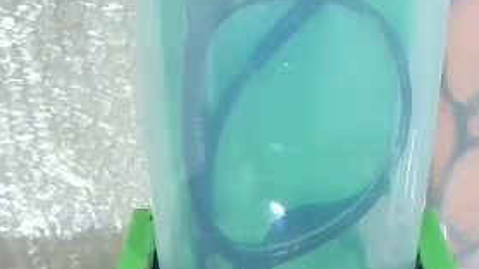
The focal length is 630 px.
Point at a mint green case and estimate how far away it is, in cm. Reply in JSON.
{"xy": [286, 107], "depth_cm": 11.2}
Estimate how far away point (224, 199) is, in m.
0.114
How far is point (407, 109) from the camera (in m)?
0.116
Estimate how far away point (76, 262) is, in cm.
26.1
